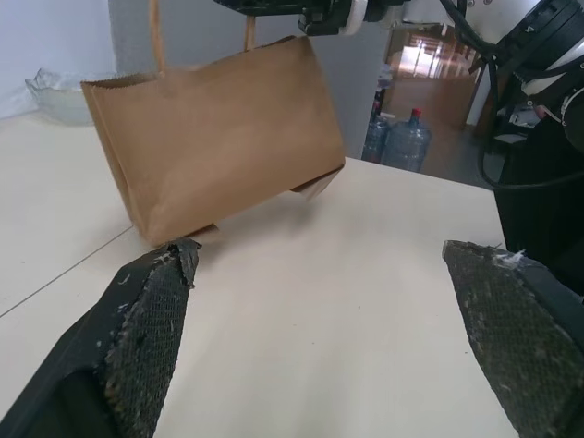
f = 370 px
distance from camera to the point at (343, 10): 27 centimetres
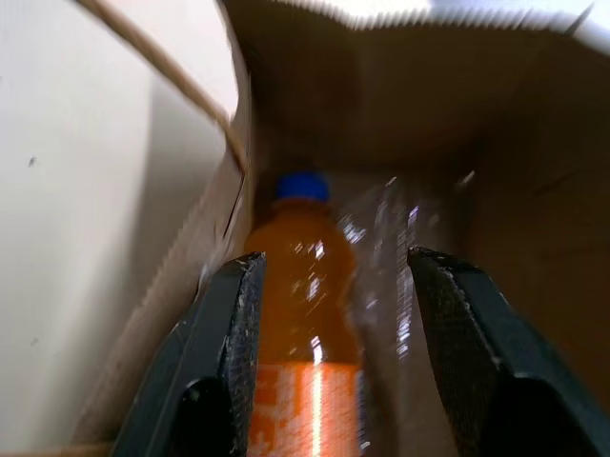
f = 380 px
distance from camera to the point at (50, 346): 12 centimetres
